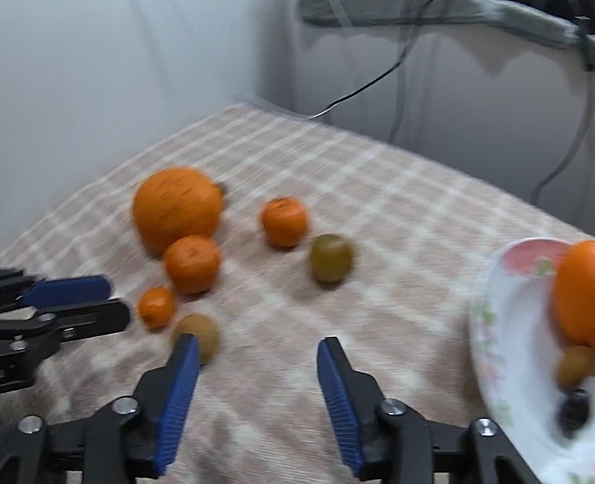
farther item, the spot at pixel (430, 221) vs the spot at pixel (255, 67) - the spot at pixel (255, 67)
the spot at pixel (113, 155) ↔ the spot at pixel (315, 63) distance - 375 millimetres
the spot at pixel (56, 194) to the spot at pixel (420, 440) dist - 436 millimetres
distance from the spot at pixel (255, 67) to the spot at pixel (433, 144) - 323 millimetres
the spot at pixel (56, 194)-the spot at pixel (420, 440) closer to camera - the spot at pixel (420, 440)
